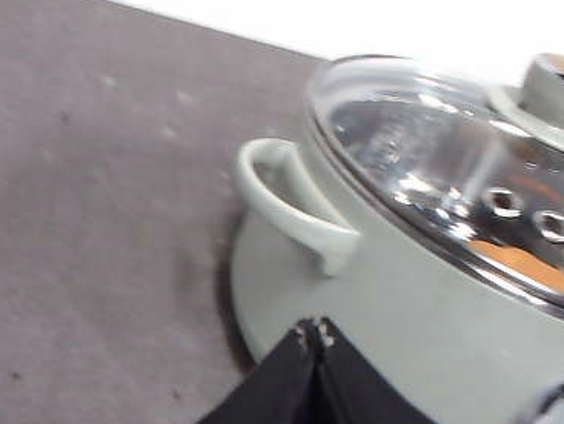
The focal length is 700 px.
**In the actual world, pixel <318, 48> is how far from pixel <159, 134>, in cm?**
34.7 centimeters

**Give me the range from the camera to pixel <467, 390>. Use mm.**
274 millimeters

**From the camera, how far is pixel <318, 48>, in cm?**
83.4 centimeters

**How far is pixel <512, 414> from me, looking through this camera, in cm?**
27.4 centimeters

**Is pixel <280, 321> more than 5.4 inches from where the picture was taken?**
yes

